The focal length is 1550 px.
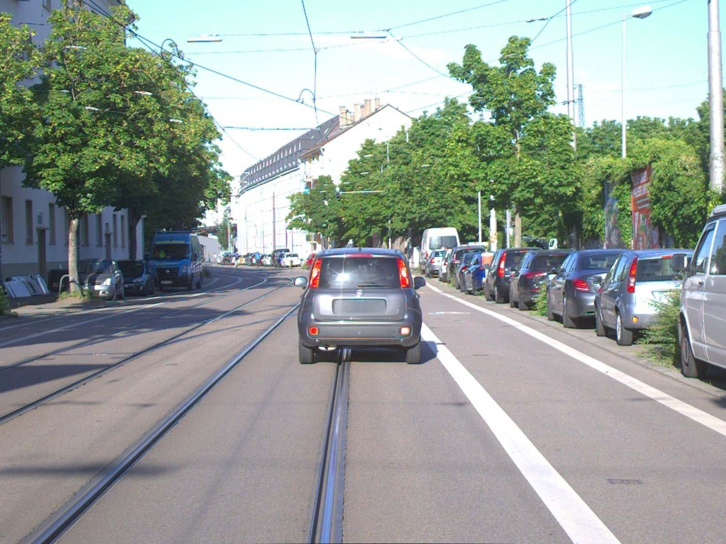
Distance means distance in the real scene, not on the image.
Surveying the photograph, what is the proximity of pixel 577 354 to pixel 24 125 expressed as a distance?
19760mm

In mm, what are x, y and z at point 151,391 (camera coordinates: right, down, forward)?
(-2280, 1281, 16755)

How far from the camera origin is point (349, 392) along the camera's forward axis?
17.1 meters

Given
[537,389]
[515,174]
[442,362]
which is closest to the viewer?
[537,389]

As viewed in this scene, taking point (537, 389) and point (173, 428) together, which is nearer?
point (173, 428)

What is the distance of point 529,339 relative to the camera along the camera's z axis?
85.8 feet

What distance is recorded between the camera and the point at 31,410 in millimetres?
15279

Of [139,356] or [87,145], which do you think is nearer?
[139,356]

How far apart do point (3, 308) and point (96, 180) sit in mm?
13545

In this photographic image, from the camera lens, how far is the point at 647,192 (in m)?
42.6

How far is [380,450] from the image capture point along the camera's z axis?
38.2ft

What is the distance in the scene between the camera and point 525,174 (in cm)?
4713

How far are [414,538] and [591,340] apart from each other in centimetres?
1811

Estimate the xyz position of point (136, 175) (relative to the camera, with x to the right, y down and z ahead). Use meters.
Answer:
(-7.76, -3.28, 53.40)

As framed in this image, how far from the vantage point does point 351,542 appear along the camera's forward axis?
8090 mm

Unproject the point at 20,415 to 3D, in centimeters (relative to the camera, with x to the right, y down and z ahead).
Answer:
(-326, 136, 1479)

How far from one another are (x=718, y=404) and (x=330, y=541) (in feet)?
27.5

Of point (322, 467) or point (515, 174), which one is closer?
point (322, 467)

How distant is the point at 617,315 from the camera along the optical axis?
1024 inches

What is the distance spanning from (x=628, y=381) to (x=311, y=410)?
17.1 feet

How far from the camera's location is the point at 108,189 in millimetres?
52069

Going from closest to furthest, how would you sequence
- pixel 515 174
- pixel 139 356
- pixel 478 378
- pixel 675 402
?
1. pixel 675 402
2. pixel 478 378
3. pixel 139 356
4. pixel 515 174

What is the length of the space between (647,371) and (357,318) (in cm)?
378
